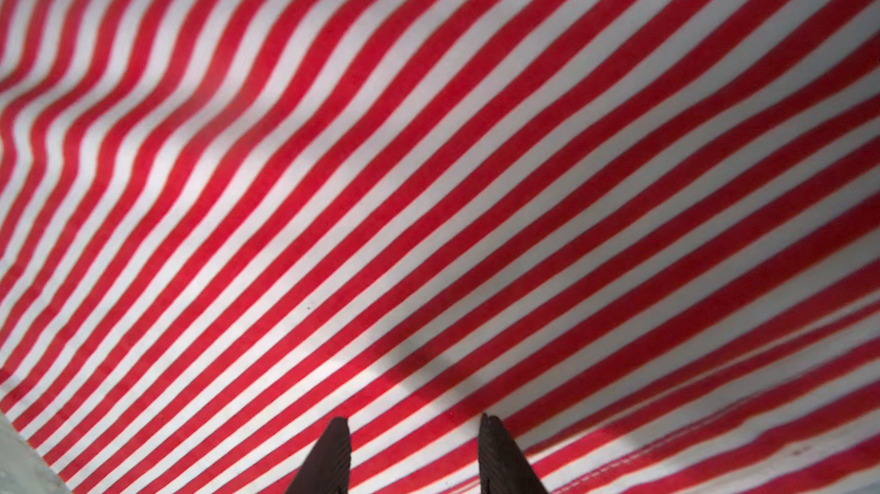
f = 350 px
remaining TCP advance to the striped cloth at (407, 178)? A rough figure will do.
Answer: 1 in in the pointing direction.
